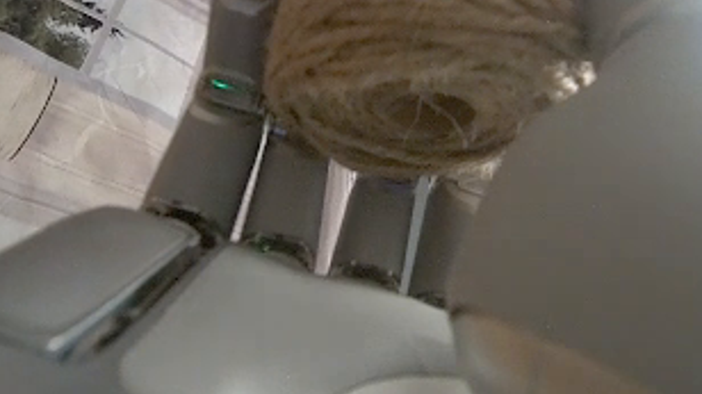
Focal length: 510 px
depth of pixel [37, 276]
69 millimeters
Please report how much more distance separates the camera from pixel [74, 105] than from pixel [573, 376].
566 millimeters
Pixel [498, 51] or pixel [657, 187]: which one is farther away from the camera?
pixel [498, 51]
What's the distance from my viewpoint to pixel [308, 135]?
106 millimeters
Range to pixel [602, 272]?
48 millimeters
